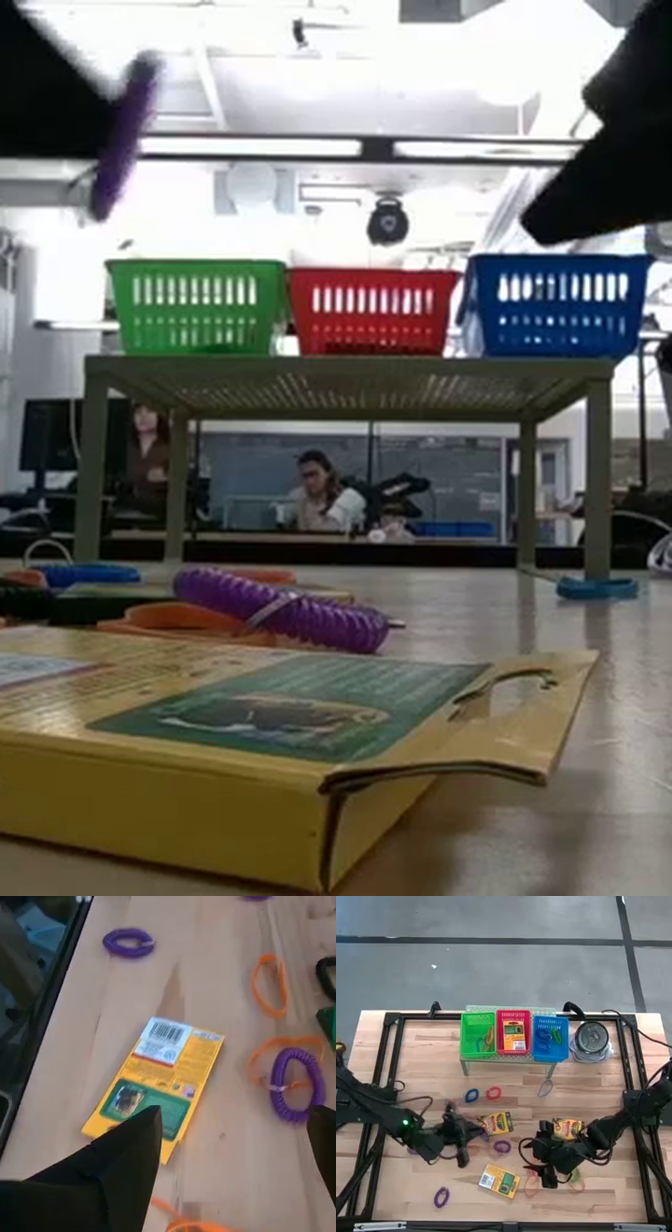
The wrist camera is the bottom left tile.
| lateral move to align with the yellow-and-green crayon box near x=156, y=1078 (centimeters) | 5.6 left |
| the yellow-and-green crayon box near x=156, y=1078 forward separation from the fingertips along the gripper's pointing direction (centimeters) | 12.4 |
